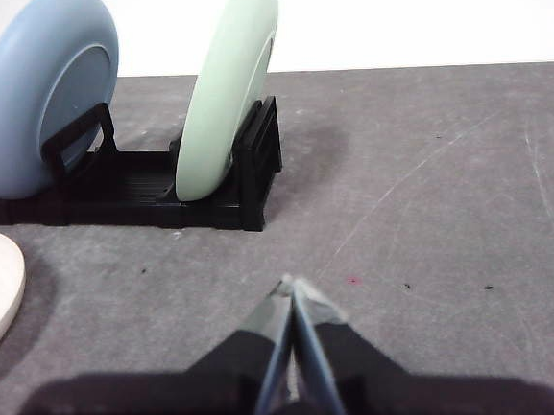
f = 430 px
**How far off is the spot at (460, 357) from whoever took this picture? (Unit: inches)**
Measured from the camera, the spot at (460, 357) is 9.8 inches away.

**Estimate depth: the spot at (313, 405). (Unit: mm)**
Seen from the camera, the spot at (313, 405) lies at a depth of 94 millimeters.

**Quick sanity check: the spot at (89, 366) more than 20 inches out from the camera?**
no

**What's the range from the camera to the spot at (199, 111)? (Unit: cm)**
The depth of the spot at (199, 111) is 28.3 centimeters.

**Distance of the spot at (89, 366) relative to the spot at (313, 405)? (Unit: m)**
The distance from the spot at (313, 405) to the spot at (89, 366) is 0.221 meters.

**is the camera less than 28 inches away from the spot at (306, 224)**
yes

